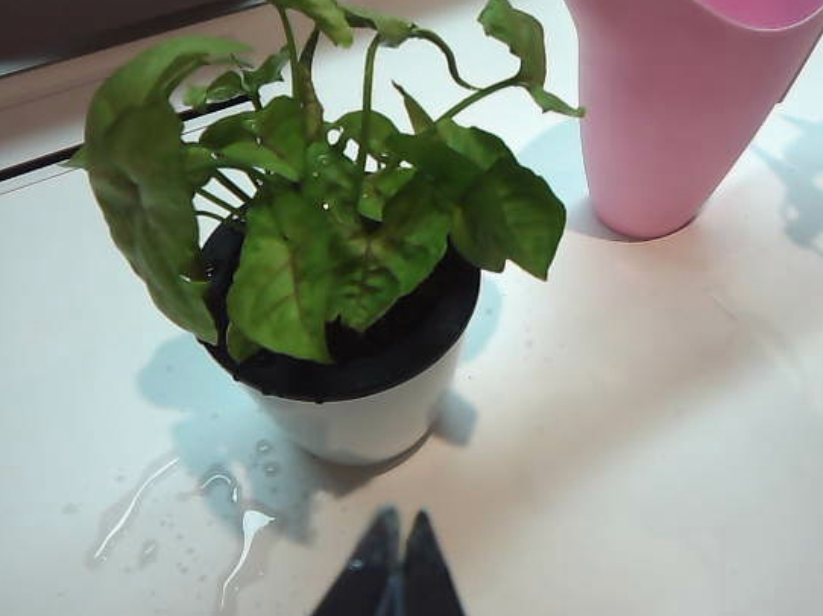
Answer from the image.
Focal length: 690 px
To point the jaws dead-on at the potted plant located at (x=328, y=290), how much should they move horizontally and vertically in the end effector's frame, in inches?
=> Left: 1.5 inches, down: 1.4 inches
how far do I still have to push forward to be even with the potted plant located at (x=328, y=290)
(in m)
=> 0.122 meters
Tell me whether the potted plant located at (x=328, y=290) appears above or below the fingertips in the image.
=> Above
